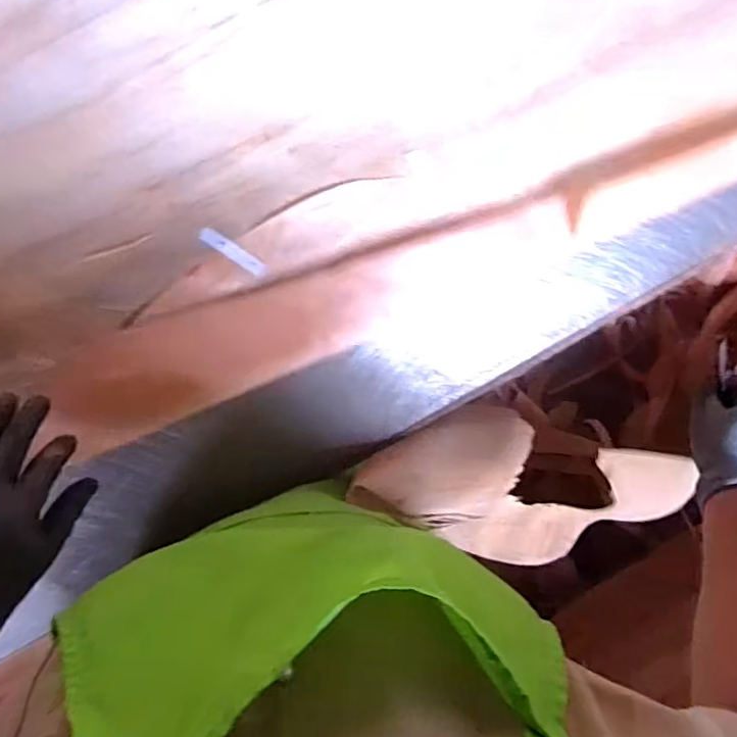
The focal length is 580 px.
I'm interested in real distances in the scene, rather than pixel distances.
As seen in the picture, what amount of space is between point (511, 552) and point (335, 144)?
0.502 metres

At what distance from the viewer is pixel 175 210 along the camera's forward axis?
0.551 metres

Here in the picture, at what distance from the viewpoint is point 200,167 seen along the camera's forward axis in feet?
1.821

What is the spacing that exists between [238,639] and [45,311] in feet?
1.199

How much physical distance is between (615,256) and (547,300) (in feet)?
0.272

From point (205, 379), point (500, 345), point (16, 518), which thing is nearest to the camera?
point (16, 518)

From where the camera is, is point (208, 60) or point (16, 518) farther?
point (208, 60)

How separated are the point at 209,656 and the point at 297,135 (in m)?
0.471

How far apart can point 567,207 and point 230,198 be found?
0.322m

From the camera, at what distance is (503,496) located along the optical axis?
0.653 meters

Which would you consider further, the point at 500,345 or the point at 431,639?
the point at 500,345

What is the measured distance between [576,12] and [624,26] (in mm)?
51

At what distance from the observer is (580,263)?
1.951 feet

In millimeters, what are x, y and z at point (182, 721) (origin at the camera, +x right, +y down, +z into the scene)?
(-74, 141, 226)

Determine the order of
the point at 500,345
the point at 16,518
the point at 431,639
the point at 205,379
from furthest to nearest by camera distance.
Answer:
1. the point at 500,345
2. the point at 205,379
3. the point at 16,518
4. the point at 431,639

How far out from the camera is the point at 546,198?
0.570 meters

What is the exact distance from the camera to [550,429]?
4.558 feet

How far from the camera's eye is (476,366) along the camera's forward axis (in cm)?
59.8

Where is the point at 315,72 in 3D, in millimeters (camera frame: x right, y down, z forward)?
(-52, -292, 582)

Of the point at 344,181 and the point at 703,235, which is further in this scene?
the point at 703,235

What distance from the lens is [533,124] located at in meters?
0.585

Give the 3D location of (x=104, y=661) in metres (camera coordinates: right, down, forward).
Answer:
(-0.115, 0.127, 0.246)

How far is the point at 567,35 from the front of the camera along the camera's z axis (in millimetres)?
597
